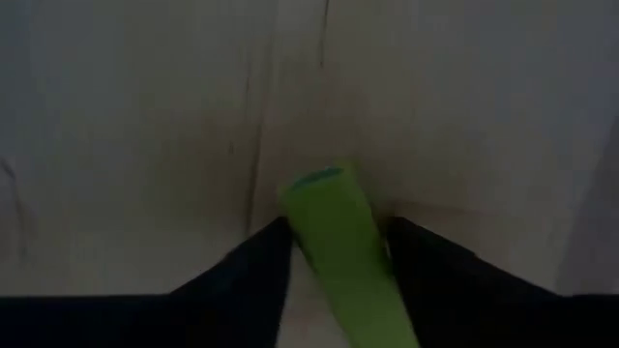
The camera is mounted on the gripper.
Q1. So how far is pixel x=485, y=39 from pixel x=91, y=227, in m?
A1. Around 0.14 meters.

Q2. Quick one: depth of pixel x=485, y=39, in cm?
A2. Around 9 centimeters.

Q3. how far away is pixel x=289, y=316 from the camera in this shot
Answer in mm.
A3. Around 115 millimeters.

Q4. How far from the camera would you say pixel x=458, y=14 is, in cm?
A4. Around 9 centimeters.

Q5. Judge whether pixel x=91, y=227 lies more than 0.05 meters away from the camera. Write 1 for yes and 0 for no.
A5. 1

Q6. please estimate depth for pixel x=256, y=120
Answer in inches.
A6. Around 4 inches.

